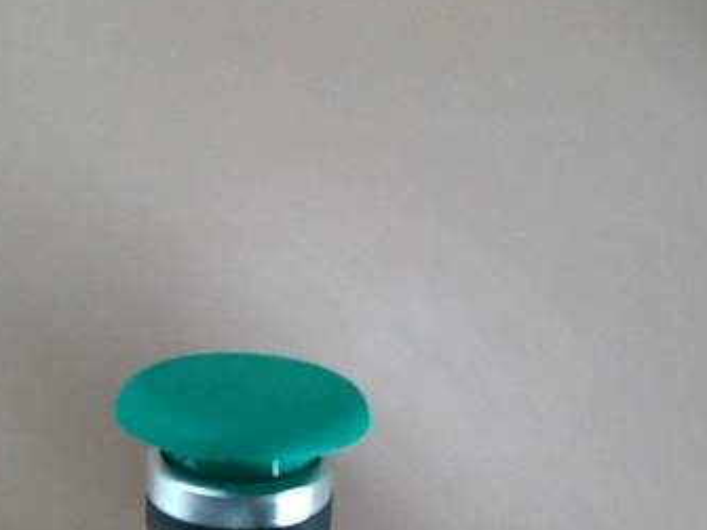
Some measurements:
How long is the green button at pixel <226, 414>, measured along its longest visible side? approximately 39 millimeters
